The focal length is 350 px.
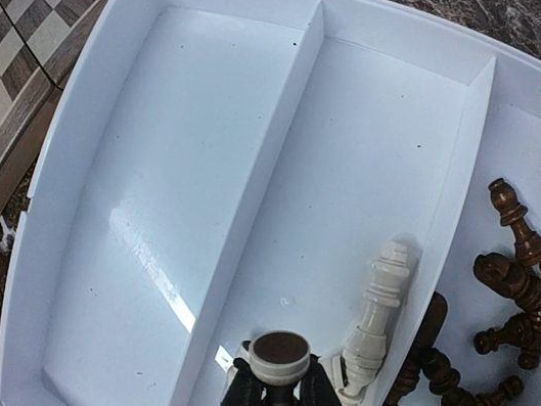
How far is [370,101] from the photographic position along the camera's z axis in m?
0.157

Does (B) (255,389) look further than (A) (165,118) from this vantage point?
No

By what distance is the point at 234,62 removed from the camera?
6.71 inches

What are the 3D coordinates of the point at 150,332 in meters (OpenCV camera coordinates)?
(-0.062, 0.067, 0.167)

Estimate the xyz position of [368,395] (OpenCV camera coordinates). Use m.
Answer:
(0.042, 0.084, 0.133)

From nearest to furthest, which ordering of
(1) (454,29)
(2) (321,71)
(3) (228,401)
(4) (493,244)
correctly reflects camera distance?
(3) (228,401)
(1) (454,29)
(4) (493,244)
(2) (321,71)

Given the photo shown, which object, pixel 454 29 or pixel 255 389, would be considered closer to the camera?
pixel 255 389

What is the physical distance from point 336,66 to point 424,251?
9.6cm

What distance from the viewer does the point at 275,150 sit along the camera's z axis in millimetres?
157

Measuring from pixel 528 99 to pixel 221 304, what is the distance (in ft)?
0.581

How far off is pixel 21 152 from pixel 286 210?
168 mm

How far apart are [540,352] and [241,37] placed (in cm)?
21.9

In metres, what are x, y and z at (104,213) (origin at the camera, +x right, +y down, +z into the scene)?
(-0.090, 0.006, 0.177)

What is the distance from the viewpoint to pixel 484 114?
119 mm

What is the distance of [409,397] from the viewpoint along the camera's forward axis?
14.0 centimetres

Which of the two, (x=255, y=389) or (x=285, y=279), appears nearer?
(x=255, y=389)

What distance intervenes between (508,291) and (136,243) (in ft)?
0.592

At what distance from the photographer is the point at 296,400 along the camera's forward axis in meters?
0.073

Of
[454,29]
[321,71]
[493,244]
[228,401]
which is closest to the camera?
[228,401]

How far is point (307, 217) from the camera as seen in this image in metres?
0.158

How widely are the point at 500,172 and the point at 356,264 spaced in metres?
0.084

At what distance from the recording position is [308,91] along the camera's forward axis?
0.536 ft

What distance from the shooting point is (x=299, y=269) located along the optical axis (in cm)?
15.6
